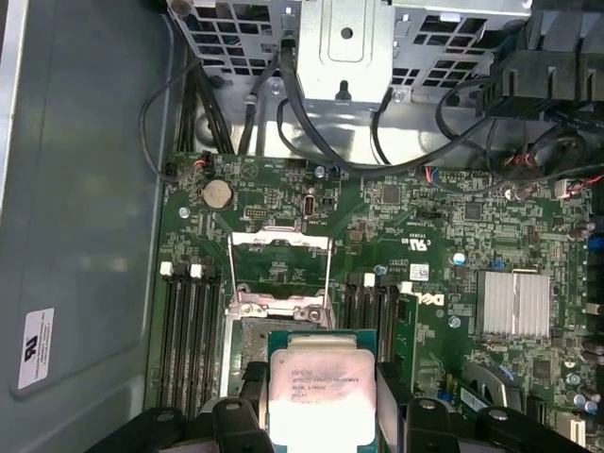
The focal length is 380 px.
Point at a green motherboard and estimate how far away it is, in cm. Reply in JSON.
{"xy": [413, 250], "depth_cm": 26.2}
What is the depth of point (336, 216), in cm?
26.5
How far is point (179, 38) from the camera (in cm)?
27.2
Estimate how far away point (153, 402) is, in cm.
25.6
